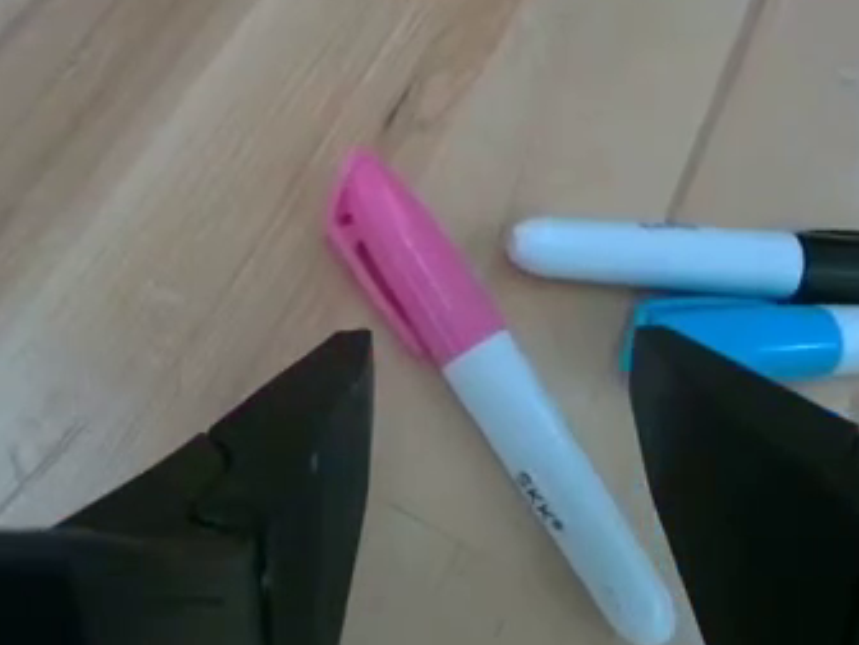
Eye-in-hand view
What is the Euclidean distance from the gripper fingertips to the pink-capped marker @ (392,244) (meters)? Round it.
0.03 meters

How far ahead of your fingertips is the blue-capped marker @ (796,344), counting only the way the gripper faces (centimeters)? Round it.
3 centimeters

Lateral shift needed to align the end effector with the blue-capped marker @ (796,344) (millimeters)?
right: 51 millimeters

